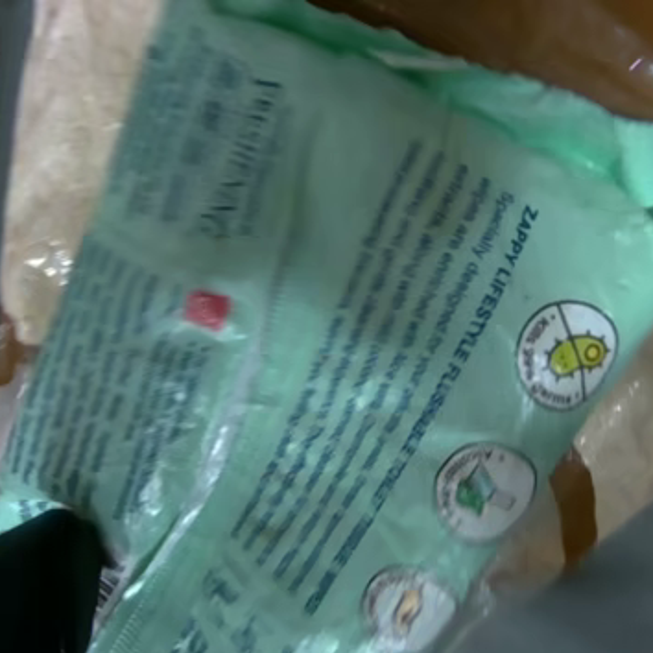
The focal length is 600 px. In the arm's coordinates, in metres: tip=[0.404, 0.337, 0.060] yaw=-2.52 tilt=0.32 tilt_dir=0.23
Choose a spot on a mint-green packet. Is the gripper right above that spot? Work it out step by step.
Mint-green packet: pixel (397, 240)
Spot straight below the gripper: (374, 545)
Offset right in the image ~ 0.005 m
Offset up in the image ~ 0.050 m
Image right, in the arm's axes = (cos(yaw), sin(yaw)) = (cos(-2.52), sin(-2.52)) = (-0.813, -0.582)
Image up, in the arm's axes = (-sin(yaw), cos(yaw)) = (0.582, -0.813)
Move = offset right * image right + offset up * image up = 0.005 * (-0.813, -0.582) + 0.050 * (0.582, -0.813) = (0.025, -0.044) m
Target = tip + move = (0.404, 0.337) + (0.025, -0.044) = (0.429, 0.293) m
Distance to move = sqrt(0.025**2 + (-0.044)**2) = 0.051 m
Lined up (within 0.02 m)? 0.051 >= 0.02, so no
